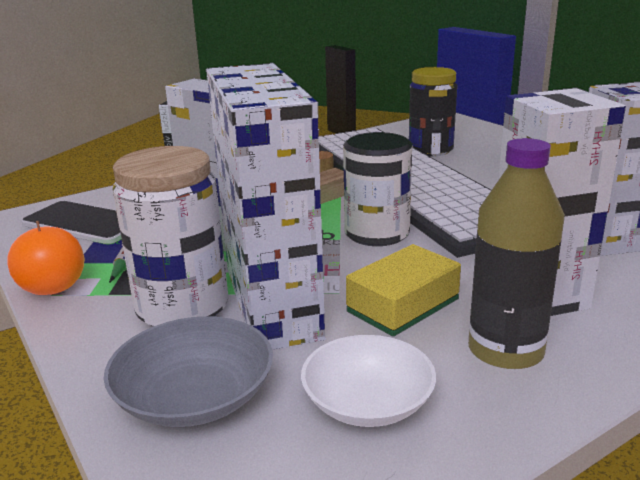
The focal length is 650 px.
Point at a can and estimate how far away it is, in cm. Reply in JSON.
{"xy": [377, 188], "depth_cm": 68.5}
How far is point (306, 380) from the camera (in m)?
0.47
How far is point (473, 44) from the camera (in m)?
3.33
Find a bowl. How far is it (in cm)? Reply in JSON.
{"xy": [368, 379], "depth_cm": 50.3}
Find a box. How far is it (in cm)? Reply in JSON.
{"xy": [270, 199], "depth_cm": 49.1}
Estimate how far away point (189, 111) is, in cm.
66.8
